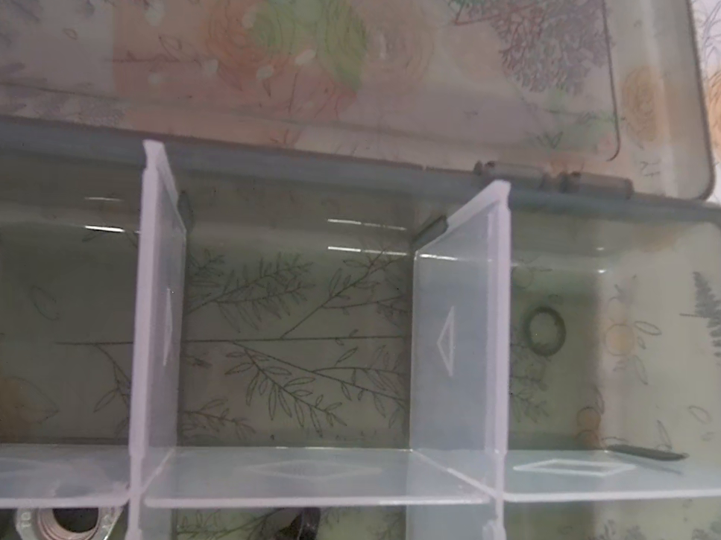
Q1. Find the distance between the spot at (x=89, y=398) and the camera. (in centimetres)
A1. 13.6 centimetres

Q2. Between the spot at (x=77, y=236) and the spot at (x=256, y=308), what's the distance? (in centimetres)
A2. 5.5 centimetres

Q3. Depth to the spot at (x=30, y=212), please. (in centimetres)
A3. 13.9 centimetres

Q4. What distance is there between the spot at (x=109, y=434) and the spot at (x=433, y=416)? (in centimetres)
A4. 9.3 centimetres

